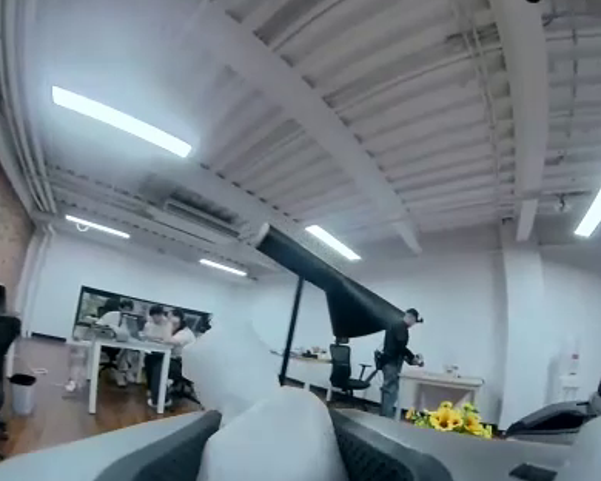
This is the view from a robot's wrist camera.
**Question:** Which one is closer to the lens, the point at (113, 330) or the point at (301, 215), in this image? Tell me briefly.
**Answer:** The point at (113, 330) is nearer the lens.

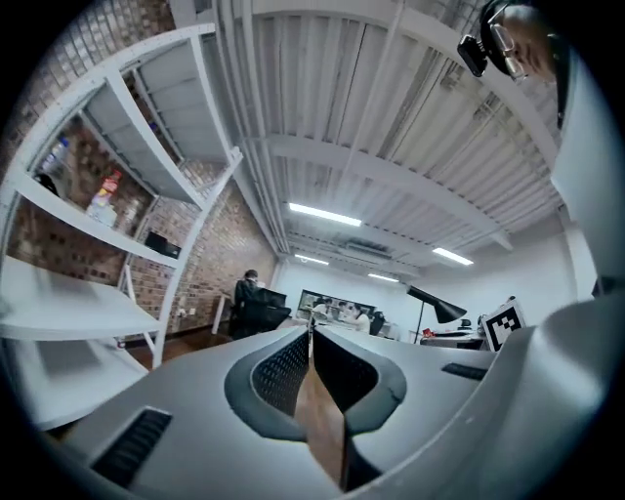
**Question:** Which one is closer to the lens, the point at (391, 181) or the point at (338, 255), in this image? Tell me briefly.
**Answer:** The point at (391, 181) is nearer the lens.

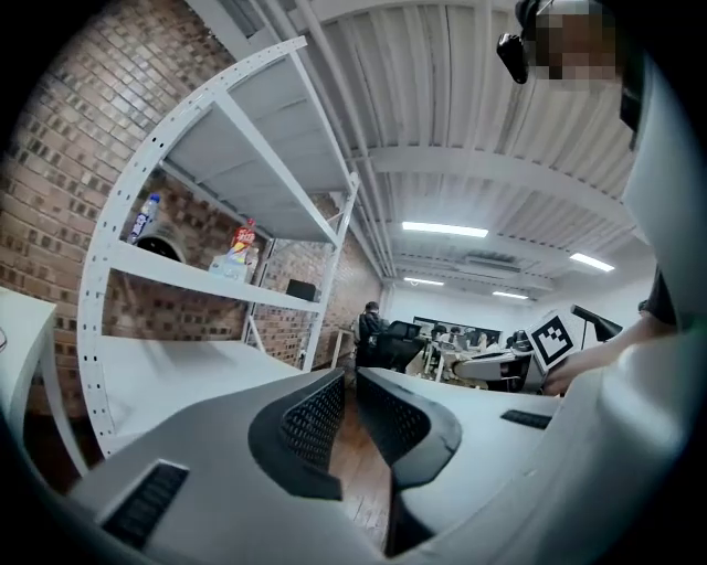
**Question:** Which one is closer to the lens, the point at (409, 153) or the point at (458, 226), in this image? Tell me briefly.
**Answer:** The point at (409, 153) is nearer the lens.

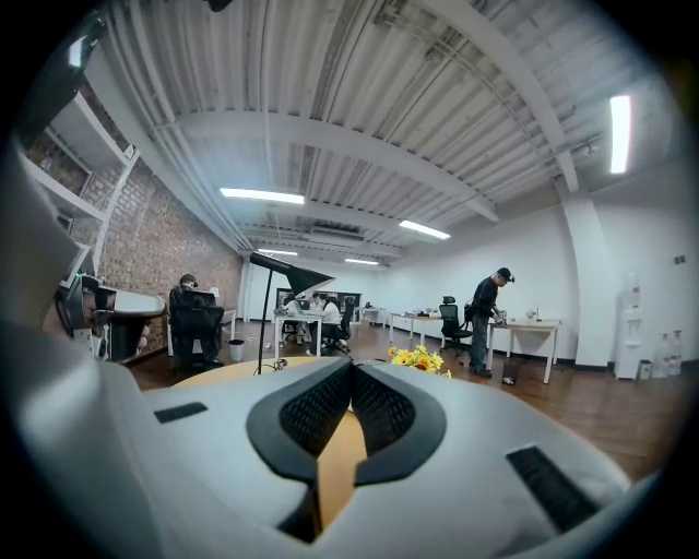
**Question:** Which one is closer to the lens, the point at (248, 166) or the point at (455, 228), in this image? Tell me briefly.
**Answer:** The point at (248, 166) is nearer the lens.

